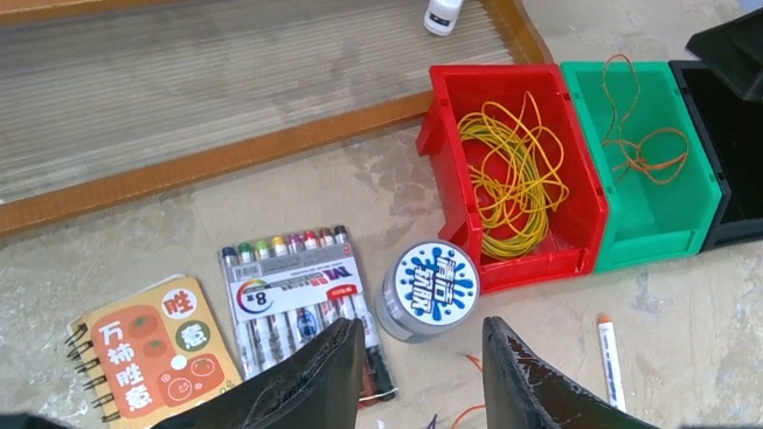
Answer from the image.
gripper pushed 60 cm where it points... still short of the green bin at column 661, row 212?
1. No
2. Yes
1
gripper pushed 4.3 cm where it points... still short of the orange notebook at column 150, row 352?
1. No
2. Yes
2
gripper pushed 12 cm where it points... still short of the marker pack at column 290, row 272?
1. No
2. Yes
2
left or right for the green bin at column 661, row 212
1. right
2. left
1
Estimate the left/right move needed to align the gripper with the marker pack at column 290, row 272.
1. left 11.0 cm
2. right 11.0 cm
1
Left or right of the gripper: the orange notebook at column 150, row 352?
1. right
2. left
2
